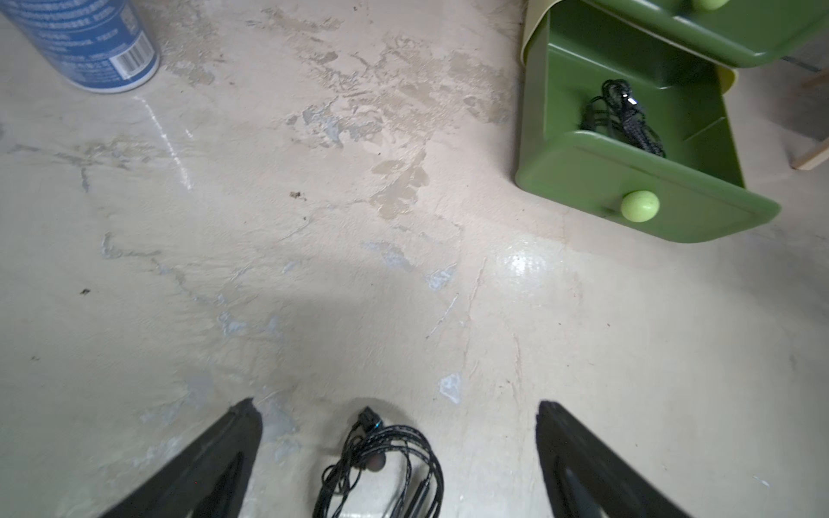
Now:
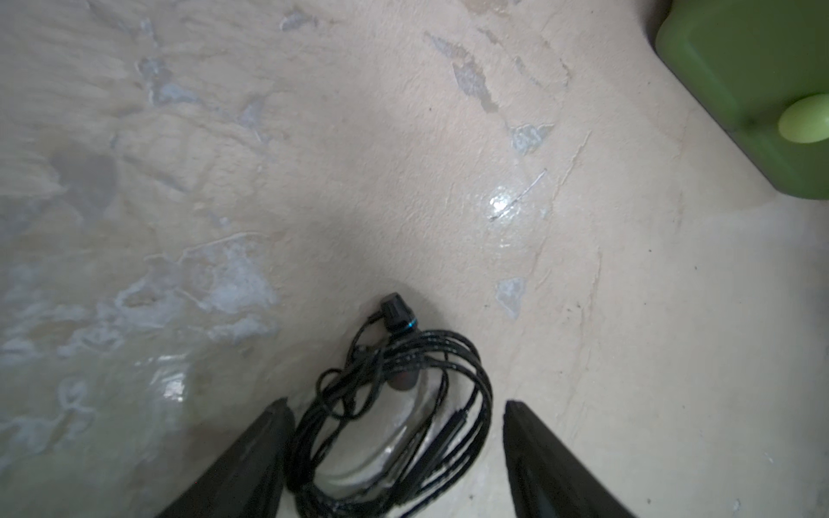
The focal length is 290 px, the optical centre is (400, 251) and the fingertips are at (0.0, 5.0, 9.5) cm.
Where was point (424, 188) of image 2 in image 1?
[376, 333]
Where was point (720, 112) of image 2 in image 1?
[587, 209]
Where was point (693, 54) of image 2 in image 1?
[547, 183]
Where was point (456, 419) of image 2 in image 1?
[421, 487]
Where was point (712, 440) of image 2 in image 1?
[678, 470]
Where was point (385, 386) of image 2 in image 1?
[366, 470]
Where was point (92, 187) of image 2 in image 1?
[201, 387]
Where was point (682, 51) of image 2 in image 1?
[539, 183]
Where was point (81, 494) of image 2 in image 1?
out of view
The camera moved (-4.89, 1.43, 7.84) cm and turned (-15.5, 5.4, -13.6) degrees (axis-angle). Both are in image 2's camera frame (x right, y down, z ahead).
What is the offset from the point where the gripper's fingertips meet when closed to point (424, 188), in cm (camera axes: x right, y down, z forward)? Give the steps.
In image 1: (376, 333)
Lens distortion: small
With the camera's turn undone = (376, 333) rotated by (15.5, -5.4, 13.6) degrees = (340, 243)
Shift in x = 340 - 424 = -84 px
Pixels from centre = 340 - 400 = -60 px
Depth = (focal length · move right - pixels from centre · move ahead) / shift = (290 · (-4.89) - (-60) · 7.84) / (-84) = (-1418.1 - (-470.4)) / (-84) = -947.7 / (-84) = 11.3 cm
Right of the camera ≈ 0.9 cm
Down from the camera ≈ -2.3 cm
Offset = (right, down, depth) - fingertips = (0.9, -2.3, 11.3) - (0.0, 5.0, 9.5) = (0.9, -7.3, 1.8) cm
Would the fingertips close on that exact spot? no
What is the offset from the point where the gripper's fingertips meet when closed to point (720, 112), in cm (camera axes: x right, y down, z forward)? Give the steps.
In image 1: (587, 209)
Lens distortion: small
With the camera's turn undone = (587, 209) rotated by (15.5, -5.4, 13.6) degrees = (573, 173)
Shift in x = 573 - 720 = -147 px
Pixels from centre = 573 - 400 = 173 px
Depth = (focal length · move right - pixels from centre · move ahead) / shift = (290 · (-4.89) - 173 · 7.84) / (-147) = (-1418.1 - 1356.32) / (-147) = -2774.42 / (-147) = 18.9 cm
Right of the camera ≈ 21.0 cm
Down from the camera ≈ -8.5 cm
Offset = (right, down, depth) - fingertips = (21.0, -8.5, 18.9) - (0.0, 5.0, 9.5) = (21.0, -13.5, 9.4) cm
Would the fingertips close on that exact spot? no
